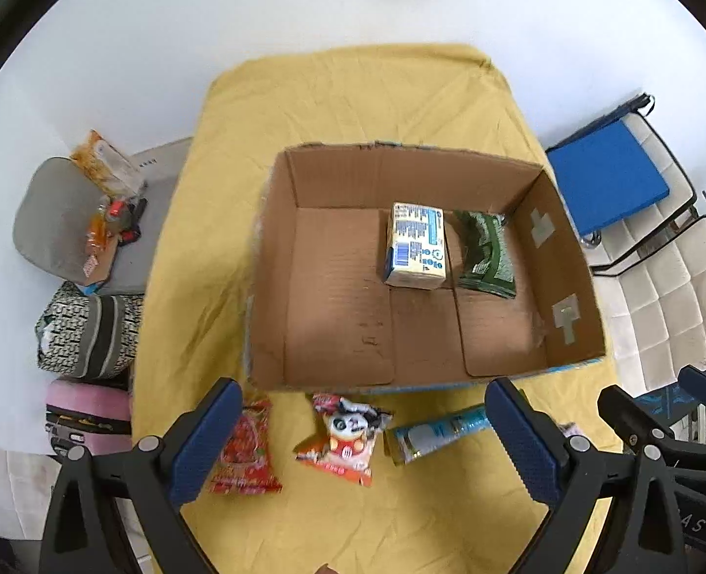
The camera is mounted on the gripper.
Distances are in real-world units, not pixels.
Operator: Give an estimate of the distance between point (237, 454) and point (493, 227).
Robot: The straight-line distance between point (237, 454) and point (493, 227) is 38.4 centimeters.
Operator: Next: point (430, 492) or point (191, 275), which is closer to the camera?
Robot: In the depth comparison of point (430, 492) and point (191, 275), the closer one is point (430, 492).
Operator: Is point (227, 360) less than 50 centimeters from the camera? Reply YES or NO.
Robot: YES
Operator: How far does point (493, 227) lie from the point of view of this shot?
Robot: From the lens, point (493, 227) is about 32.7 centimeters away.
Operator: Point (191, 275) and point (227, 360): distance?
Robot: The distance separating point (191, 275) and point (227, 360) is roughly 13.2 centimeters.
Operator: What is the depth separation between point (237, 454) and point (234, 282), the farther of the two?
Robot: Relative to point (237, 454), point (234, 282) is further back by 9.7 centimeters.
